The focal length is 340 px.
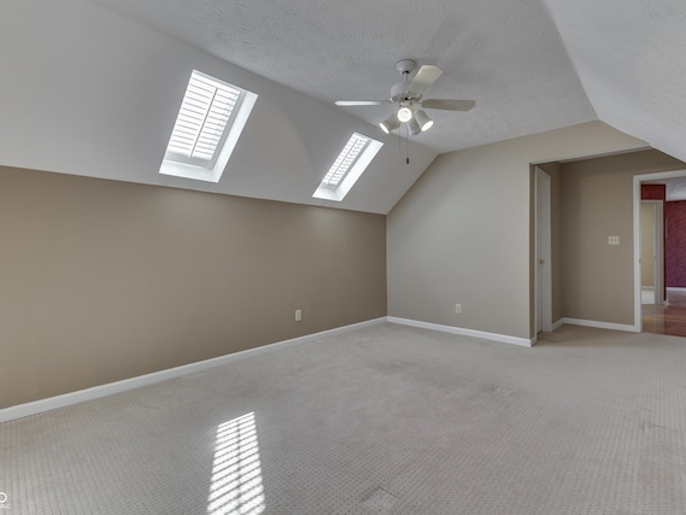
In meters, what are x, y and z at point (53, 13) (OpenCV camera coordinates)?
(-1.58, -1.34, 1.96)

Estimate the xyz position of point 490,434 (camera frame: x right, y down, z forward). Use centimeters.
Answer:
(91, 110, 208)

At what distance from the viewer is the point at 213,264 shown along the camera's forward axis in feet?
11.7

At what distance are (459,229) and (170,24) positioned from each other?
3.74 m

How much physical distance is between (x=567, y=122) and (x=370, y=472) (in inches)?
153

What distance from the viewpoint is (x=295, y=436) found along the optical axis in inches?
84.5

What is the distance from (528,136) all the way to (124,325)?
15.1ft

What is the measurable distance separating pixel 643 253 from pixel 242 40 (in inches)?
362

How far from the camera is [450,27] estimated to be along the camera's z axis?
6.90ft

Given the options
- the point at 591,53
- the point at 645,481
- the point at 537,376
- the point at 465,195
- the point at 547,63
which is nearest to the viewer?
the point at 645,481

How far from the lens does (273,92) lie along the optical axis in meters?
2.96

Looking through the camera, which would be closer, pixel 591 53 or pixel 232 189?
pixel 591 53

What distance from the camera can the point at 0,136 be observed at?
2.32 metres

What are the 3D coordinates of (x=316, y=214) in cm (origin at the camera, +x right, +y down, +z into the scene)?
(-33, -56, 446)

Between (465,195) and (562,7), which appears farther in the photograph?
(465,195)

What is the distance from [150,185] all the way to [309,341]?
2.44 m

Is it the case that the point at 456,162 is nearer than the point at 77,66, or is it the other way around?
the point at 77,66

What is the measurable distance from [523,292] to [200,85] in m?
3.96

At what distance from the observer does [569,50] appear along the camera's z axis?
2209 mm

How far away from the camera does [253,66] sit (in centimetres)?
265

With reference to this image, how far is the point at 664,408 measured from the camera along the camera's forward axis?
2.32m

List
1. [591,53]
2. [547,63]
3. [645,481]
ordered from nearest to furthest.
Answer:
[645,481] → [591,53] → [547,63]

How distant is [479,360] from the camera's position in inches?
138
